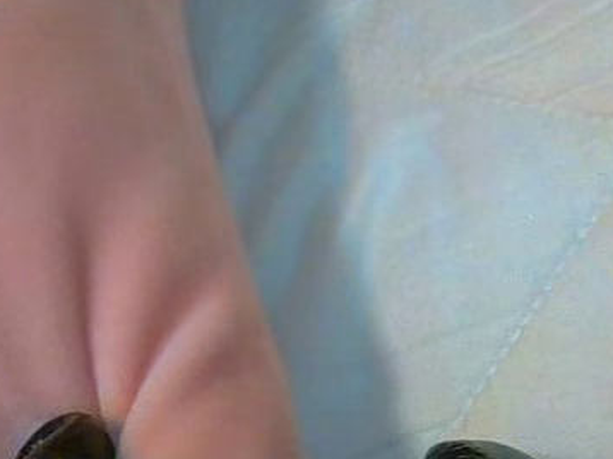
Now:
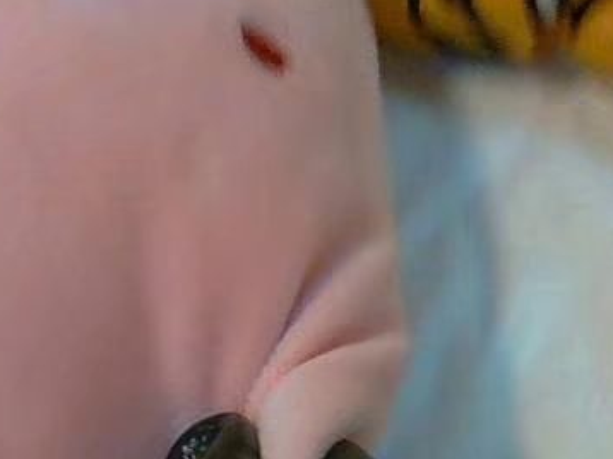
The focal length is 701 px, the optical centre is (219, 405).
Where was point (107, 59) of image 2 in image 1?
out of view
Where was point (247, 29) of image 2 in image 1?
out of view
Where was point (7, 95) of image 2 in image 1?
out of view
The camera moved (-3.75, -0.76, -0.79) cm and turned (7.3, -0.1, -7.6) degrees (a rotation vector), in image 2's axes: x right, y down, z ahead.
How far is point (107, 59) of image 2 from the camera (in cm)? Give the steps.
Same point in image 1: out of view, so can't triangulate
Depth ≈ 10.3 cm
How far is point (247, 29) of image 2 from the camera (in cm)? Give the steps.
Same point in image 1: out of view, so can't triangulate
Depth ≈ 11.2 cm
